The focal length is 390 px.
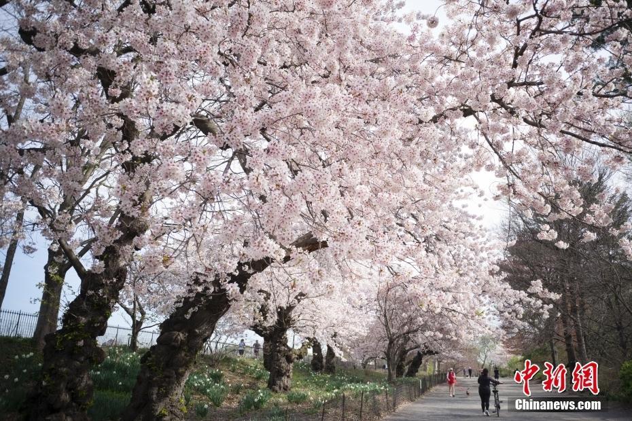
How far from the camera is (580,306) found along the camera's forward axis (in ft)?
62.0

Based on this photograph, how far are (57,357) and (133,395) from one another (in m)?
1.29

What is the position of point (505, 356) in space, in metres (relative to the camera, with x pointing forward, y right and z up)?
(65.81, 32.04, -24.68)

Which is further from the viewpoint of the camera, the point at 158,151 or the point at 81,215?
the point at 81,215

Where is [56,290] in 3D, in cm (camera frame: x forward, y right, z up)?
(1239, -826, -257)

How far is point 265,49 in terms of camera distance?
5.79 meters

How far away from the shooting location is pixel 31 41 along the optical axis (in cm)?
565

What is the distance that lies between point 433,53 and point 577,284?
11.7 m

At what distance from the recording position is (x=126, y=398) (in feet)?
25.0

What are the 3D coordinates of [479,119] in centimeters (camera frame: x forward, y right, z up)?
(750, 315, 175)

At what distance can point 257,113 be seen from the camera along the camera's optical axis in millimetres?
4449

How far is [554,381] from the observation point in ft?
60.2

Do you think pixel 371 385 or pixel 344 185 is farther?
pixel 371 385

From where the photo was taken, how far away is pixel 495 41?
6.99 meters

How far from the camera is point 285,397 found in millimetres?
11656

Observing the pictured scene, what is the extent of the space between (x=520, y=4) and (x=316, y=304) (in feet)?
39.3

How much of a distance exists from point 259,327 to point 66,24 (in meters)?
12.3

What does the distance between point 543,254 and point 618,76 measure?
13.0 metres

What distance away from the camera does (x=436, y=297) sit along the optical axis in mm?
6750

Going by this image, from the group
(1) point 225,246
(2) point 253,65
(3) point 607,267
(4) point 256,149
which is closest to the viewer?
(4) point 256,149

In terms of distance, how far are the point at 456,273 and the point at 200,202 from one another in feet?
18.7

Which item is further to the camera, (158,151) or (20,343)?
(20,343)

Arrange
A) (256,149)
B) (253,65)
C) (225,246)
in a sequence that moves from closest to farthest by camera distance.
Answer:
(256,149), (253,65), (225,246)
